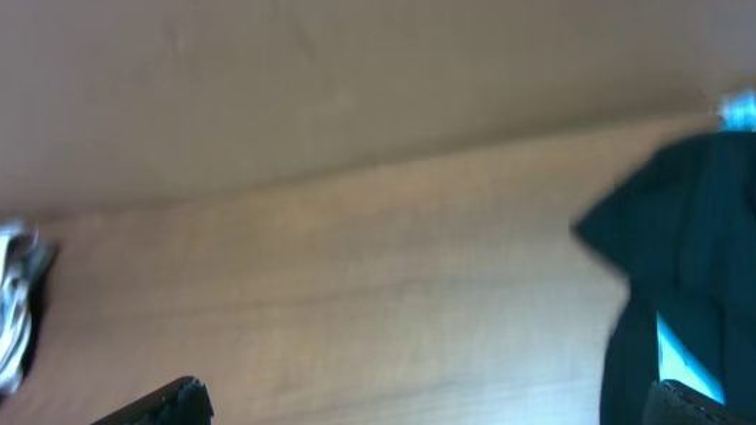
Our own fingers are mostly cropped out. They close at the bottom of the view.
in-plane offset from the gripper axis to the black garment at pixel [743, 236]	25.4 centimeters right / 8.5 centimeters down.
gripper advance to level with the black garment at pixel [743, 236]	26.8 centimeters.
